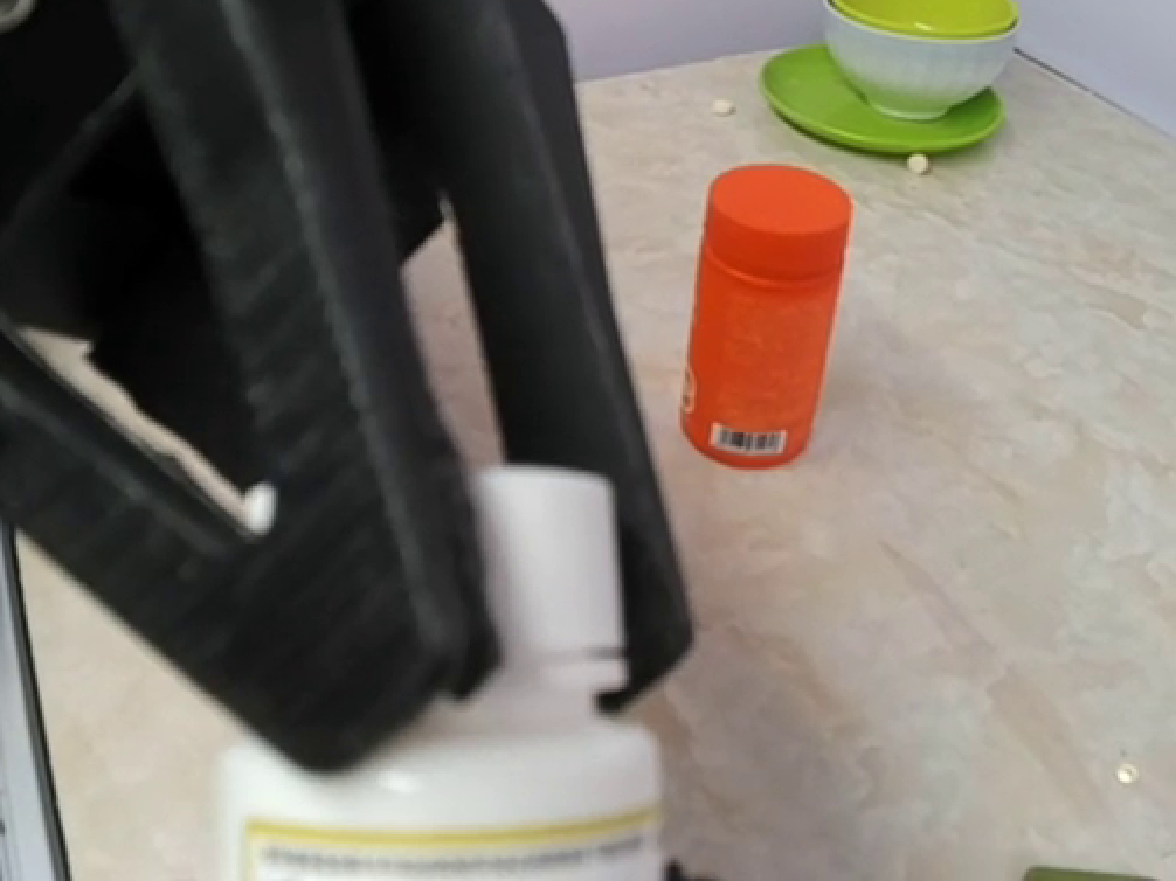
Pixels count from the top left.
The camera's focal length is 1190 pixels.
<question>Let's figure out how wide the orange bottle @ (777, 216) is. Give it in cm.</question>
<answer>approx. 4.9 centimeters</answer>
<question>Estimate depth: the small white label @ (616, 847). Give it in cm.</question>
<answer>approx. 7.4 centimeters</answer>
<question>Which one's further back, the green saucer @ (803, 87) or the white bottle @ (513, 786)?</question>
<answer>the green saucer</answer>
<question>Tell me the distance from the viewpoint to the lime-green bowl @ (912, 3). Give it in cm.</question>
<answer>approx. 71.5 centimeters</answer>
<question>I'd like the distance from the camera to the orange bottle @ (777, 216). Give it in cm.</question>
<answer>approx. 39.9 centimeters</answer>
